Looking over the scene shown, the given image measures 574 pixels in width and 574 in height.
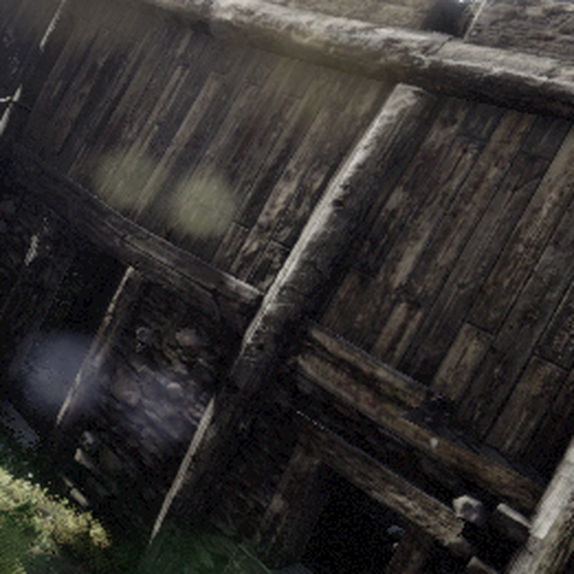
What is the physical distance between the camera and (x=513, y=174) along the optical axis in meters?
5.44

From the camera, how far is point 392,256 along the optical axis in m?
5.67

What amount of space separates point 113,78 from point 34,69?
1319 mm

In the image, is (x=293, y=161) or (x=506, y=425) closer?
(x=506, y=425)

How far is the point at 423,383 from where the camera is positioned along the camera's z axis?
5.38m

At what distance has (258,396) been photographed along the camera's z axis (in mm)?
5830

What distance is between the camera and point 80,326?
35.0 ft

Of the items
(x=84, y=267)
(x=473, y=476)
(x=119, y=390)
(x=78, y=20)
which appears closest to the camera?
(x=473, y=476)

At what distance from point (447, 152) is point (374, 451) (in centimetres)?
232

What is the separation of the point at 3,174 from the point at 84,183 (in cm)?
159

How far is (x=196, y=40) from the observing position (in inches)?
287

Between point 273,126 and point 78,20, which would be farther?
point 78,20

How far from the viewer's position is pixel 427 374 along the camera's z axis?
538 centimetres

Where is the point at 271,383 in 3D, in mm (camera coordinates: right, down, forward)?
(-170, 784, 5843)

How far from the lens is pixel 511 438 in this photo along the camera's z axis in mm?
5060

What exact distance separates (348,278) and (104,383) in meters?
2.62

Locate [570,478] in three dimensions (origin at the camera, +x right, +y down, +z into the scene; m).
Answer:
(1.65, 1.15, 4.73)

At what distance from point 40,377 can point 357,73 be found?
5.79 meters

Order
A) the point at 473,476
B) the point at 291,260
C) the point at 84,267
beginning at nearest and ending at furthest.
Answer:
the point at 473,476
the point at 291,260
the point at 84,267

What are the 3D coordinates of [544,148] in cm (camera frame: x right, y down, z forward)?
(172, -98, 538)

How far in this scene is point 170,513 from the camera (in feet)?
19.3

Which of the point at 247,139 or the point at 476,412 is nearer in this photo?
the point at 476,412

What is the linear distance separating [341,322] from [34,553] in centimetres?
313
